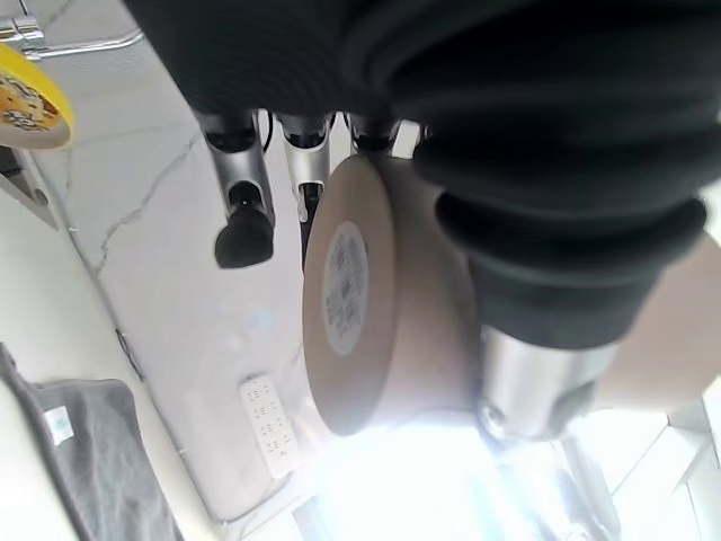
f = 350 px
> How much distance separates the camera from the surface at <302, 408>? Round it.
Roughly 0.80 meters.
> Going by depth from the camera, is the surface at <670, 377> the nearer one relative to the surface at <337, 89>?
Nope.
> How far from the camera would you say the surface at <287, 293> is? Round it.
Roughly 0.80 meters.
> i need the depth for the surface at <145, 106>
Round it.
Roughly 0.71 meters.
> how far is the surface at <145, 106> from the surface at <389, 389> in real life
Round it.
Roughly 0.88 meters.
